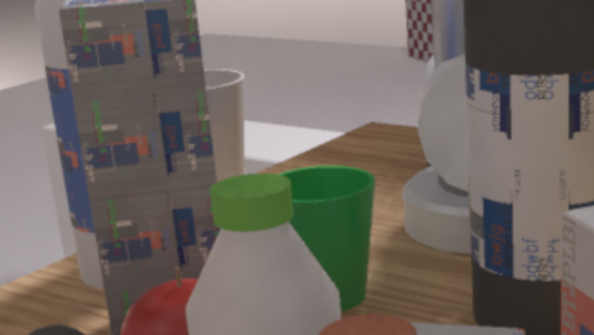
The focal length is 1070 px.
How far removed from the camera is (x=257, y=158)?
2197mm

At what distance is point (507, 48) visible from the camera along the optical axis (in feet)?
1.81

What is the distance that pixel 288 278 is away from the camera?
0.40 metres

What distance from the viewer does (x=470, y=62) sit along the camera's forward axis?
0.58 m

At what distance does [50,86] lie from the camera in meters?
0.71

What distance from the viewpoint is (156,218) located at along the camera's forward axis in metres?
0.59

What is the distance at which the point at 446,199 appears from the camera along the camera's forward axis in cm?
74.0

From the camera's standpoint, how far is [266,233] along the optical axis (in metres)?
0.40

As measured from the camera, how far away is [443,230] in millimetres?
729
